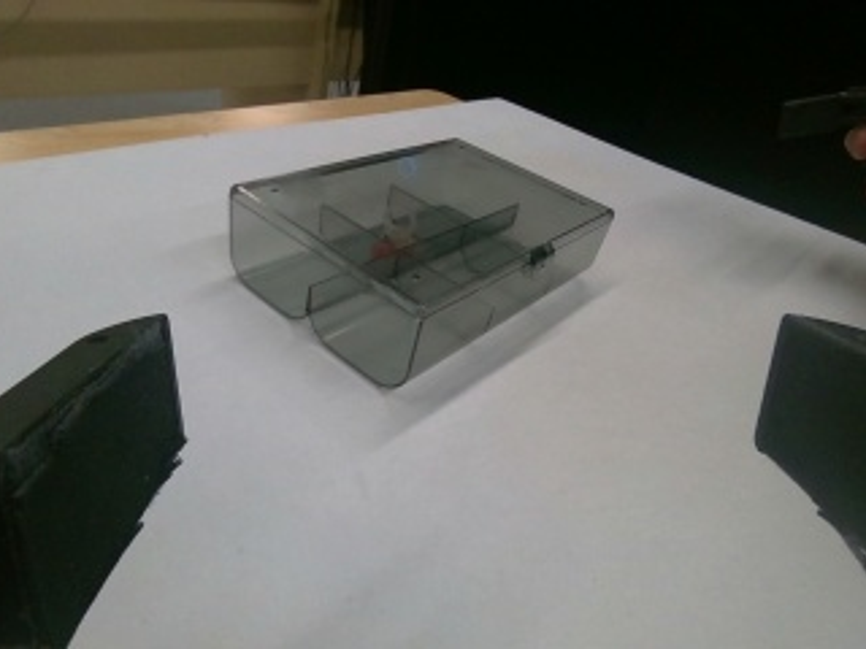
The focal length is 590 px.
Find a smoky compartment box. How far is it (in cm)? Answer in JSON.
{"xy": [396, 290], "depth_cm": 23.1}
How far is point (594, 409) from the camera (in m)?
0.271
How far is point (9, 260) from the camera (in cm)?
28.1
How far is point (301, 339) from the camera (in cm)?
27.3
